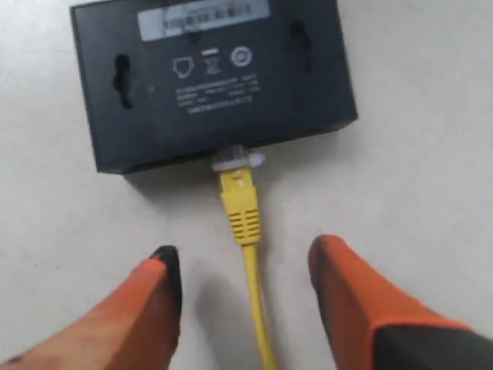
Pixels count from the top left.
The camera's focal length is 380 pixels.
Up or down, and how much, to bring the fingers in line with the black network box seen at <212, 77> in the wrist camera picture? Shift 2.3 inches up to line up.
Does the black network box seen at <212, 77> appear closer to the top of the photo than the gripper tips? Yes.
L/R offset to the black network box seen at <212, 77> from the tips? 0.4 inches left, approximately.
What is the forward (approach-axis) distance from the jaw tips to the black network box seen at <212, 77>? About 0.6 inches, forward only.
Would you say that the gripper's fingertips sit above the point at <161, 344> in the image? Yes.
